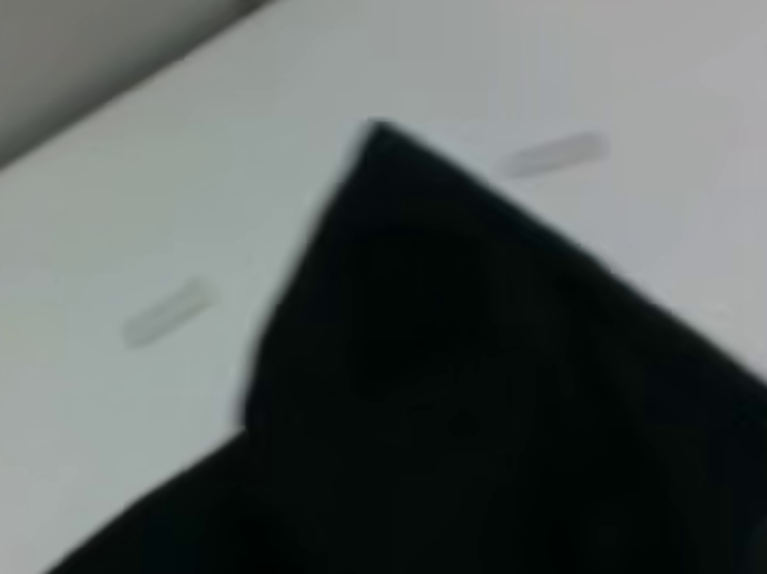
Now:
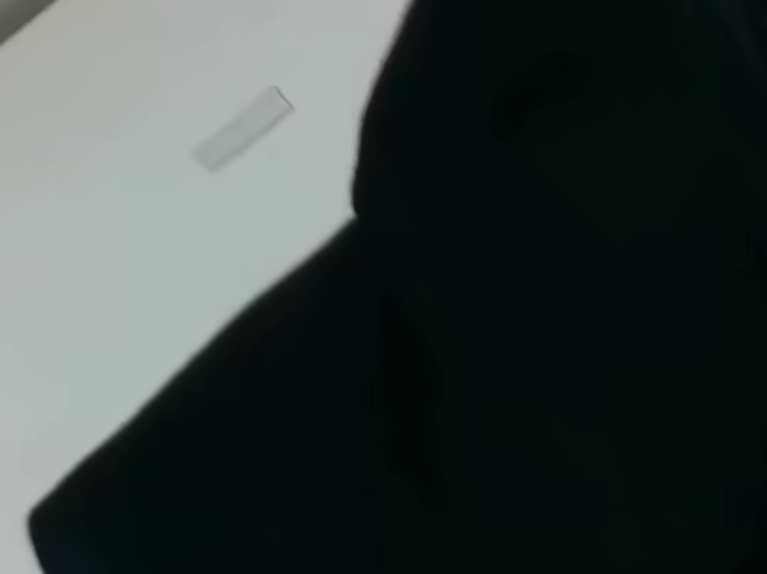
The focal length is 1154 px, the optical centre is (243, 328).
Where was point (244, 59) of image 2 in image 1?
[178, 248]
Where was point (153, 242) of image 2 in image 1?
[70, 407]
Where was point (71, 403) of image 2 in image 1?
out of view
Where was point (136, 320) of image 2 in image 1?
[43, 480]
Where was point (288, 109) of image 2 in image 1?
[205, 303]
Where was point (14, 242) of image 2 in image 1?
out of view
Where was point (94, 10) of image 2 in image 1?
[47, 181]
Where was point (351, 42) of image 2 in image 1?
[275, 247]
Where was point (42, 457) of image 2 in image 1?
out of view
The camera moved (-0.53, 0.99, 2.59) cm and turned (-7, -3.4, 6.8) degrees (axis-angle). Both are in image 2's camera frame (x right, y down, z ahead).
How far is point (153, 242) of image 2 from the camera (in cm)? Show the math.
Match in image 1: (70, 407)
Lens distortion: small
With the camera's turn undone = (70, 407) rotated by (7, 3.4, -6.8) degrees = (142, 282)
Disparity in y = 282 - 242 = 40 px
Pixels from centre = 282 - 328 = -46 px
Depth = (focal length * move down - pixels from centre * move ahead) / disparity = (1154 * 0.99 - (-46) * 2.59) / 40 = (1142.46 - (-119.14)) / 40 = 1261.6 / 40 = 31.5 cm
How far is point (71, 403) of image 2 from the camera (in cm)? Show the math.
Match in image 1: out of view, so can't triangulate
Depth by eye ≈ 29.9 cm
